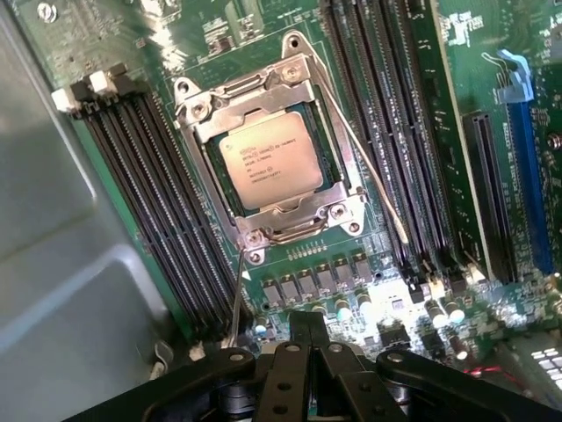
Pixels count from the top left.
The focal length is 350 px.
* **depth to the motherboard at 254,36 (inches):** 6.2
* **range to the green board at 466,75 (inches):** 6.2
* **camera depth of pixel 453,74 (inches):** 6.2
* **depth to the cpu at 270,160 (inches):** 6.6
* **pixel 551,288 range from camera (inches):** 7.4
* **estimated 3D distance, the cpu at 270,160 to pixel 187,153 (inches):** 1.7
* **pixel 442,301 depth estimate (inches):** 7.7
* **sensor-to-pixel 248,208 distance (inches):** 6.9
